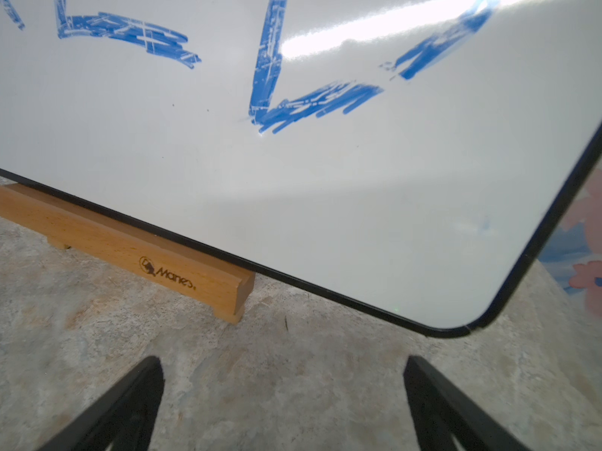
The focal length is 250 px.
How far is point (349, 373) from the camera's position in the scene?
16.6 cm

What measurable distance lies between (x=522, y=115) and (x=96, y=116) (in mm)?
209

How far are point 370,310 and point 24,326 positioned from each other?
0.744 feet

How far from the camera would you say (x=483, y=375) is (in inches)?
6.85

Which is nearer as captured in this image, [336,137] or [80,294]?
[336,137]

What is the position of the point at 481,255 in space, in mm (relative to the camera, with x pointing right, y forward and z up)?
(81, 119, -13)

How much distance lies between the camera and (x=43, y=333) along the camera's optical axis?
160 mm

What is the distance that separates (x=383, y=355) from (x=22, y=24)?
288 millimetres

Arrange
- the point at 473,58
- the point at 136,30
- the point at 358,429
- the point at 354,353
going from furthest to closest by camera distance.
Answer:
the point at 354,353
the point at 358,429
the point at 136,30
the point at 473,58

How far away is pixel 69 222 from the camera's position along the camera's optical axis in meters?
0.15

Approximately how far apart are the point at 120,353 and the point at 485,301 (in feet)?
0.69

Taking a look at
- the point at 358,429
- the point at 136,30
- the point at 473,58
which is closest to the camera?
the point at 473,58

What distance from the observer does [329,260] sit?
136 millimetres

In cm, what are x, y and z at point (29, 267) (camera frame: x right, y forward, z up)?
(-21.4, 18.7, -3.1)

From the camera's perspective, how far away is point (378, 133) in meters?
0.11

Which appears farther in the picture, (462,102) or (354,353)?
(354,353)

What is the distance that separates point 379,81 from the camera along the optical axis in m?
0.11

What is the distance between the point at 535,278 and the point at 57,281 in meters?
0.39

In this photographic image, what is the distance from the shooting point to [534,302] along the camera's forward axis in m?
0.21

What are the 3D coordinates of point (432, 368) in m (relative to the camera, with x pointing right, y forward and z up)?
(0.042, 0.084, -0.043)

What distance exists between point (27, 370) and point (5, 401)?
1.5cm

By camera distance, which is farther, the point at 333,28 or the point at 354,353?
the point at 354,353

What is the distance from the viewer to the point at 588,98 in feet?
0.31
